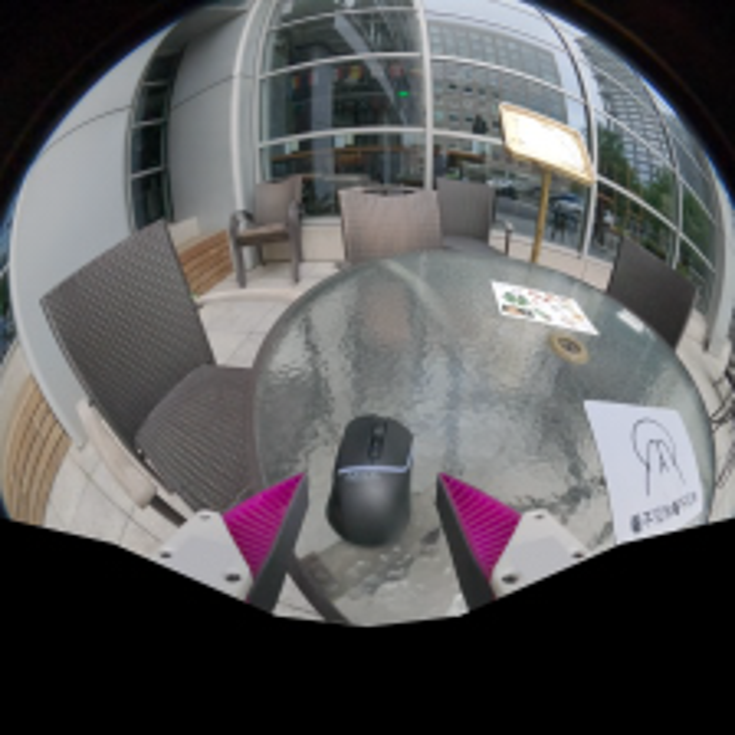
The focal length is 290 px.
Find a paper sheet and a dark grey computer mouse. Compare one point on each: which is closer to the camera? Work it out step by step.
Paper sheet: at (543, 303), depth ≈ 49.1 cm
Dark grey computer mouse: at (372, 480), depth ≈ 19.3 cm
Compare the depths: 19.3 < 49.1
Closer to the camera: dark grey computer mouse
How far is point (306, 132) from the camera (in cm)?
217.4
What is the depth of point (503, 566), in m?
0.066
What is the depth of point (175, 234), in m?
2.310
